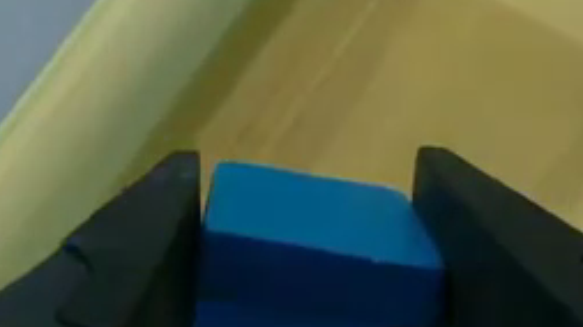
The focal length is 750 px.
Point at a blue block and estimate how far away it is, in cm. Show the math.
Location: (316, 245)
Edge pixels: (205, 228), (442, 267)
Span in the image = sqrt((442 - 205)^2 + (267 - 228)^2) = 240 px
True span ≈ 2.8 cm
Depth = focal length * true span / span in the image = 750 * 2.8 / 240 = 8.8 cm
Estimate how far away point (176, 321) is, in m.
0.081
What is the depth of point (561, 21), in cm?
19.2
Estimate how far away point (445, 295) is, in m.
0.087
